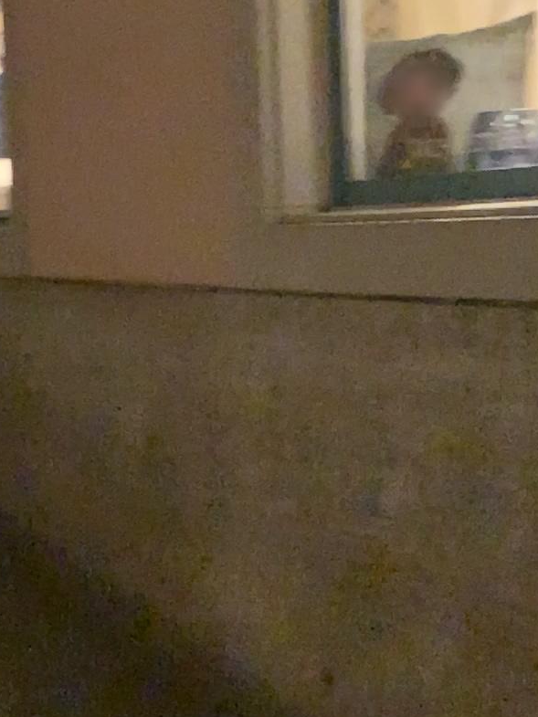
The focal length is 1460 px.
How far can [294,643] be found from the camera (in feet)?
9.91

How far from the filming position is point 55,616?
3.92 meters

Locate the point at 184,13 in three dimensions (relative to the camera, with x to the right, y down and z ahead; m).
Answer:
(-0.20, -0.81, 3.39)

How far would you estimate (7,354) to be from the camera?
4433mm

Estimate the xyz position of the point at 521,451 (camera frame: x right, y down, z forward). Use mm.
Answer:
(407, 150, 2396)

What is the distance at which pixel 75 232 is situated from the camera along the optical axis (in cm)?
402

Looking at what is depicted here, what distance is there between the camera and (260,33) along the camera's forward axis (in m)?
3.11

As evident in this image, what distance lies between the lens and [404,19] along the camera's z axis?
3.19m

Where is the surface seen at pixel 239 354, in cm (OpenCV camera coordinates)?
(-6, -1, 322)

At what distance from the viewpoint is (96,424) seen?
12.8 feet

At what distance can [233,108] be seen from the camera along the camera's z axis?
317 centimetres

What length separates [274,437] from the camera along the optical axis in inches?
122
